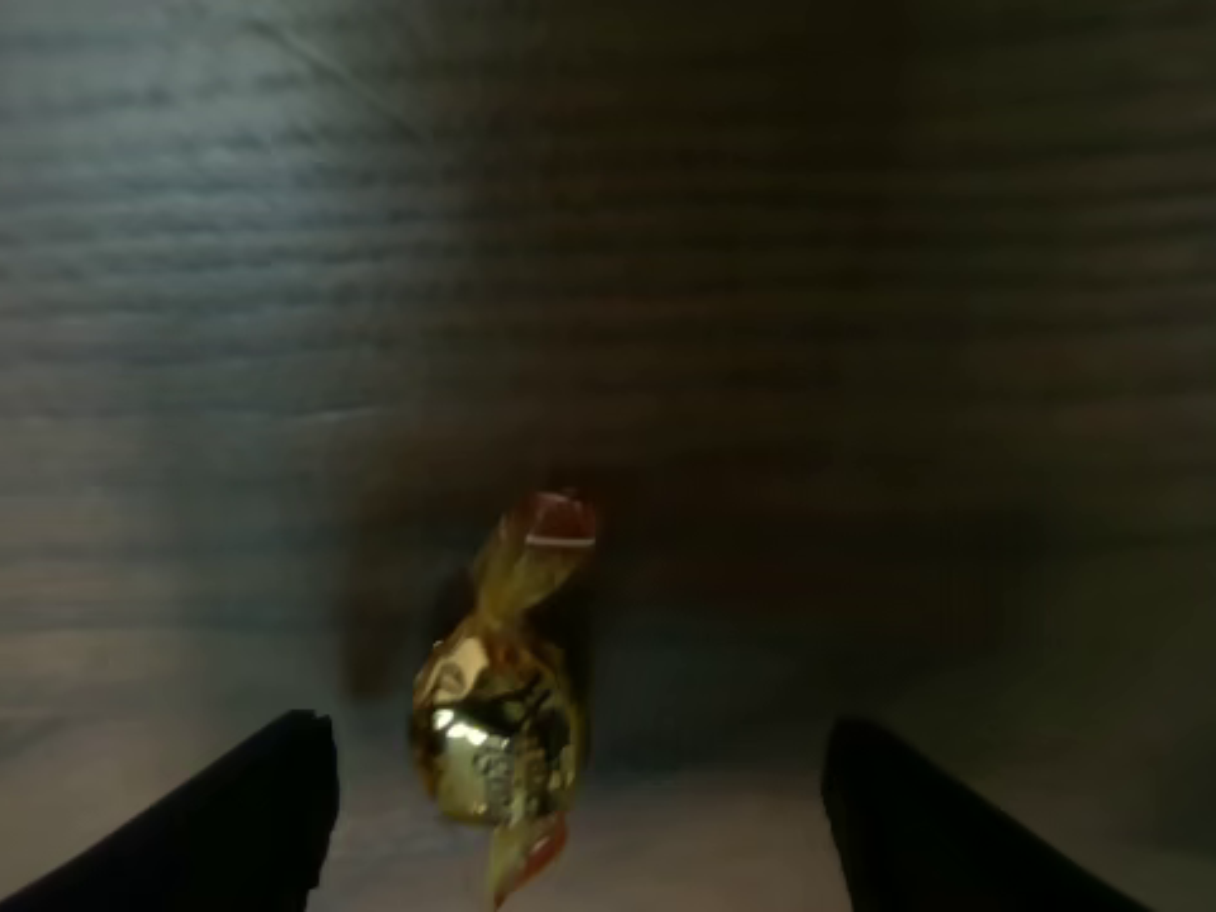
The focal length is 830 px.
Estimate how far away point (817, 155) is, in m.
0.083
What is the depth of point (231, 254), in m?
0.083
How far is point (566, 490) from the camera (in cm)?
9.5
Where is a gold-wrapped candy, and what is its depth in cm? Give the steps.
Location: (507, 697)
Edges: (413, 694), (577, 702)
Apparent size = sqrt((577 - 413)**2 + (702 - 694)**2) = 164 px
True size ~ 1.9 cm
Distance from the camera = focal length * true size / apparent size = 830 * 1.9 / 164 = 9.6 cm
